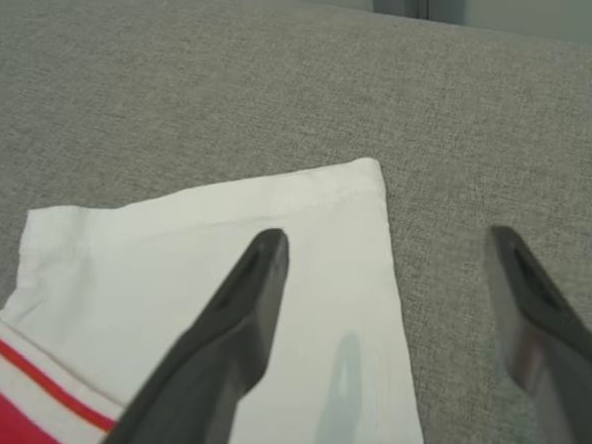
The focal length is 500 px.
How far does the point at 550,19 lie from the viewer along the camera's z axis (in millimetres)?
465

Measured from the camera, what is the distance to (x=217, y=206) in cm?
18.7

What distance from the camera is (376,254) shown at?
0.552 feet

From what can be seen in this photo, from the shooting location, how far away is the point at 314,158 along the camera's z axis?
0.190 meters

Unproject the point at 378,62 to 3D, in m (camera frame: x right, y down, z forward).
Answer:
(0.037, -0.071, 0.216)

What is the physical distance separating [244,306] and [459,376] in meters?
0.088

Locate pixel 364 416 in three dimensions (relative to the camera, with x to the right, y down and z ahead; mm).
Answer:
(20, 56, 145)

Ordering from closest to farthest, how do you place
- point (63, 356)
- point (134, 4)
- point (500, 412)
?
point (500, 412) < point (63, 356) < point (134, 4)

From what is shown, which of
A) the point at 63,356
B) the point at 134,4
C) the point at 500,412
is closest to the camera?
the point at 500,412

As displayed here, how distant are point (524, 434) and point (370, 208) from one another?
0.086m

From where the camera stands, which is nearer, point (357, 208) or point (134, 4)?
point (357, 208)

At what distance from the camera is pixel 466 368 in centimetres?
14.6

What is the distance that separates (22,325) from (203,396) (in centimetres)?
12.8

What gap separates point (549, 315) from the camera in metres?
0.075

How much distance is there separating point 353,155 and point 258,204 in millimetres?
40

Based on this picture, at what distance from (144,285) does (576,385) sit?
0.465ft

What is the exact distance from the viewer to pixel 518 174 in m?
0.176

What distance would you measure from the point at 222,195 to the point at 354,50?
9.2 cm

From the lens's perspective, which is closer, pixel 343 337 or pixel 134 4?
pixel 343 337

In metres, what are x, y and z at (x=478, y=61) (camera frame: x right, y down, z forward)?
(0.081, -0.072, 0.211)

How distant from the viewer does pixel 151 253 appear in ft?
0.595

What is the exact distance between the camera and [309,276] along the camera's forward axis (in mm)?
168

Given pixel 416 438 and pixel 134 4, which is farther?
pixel 134 4
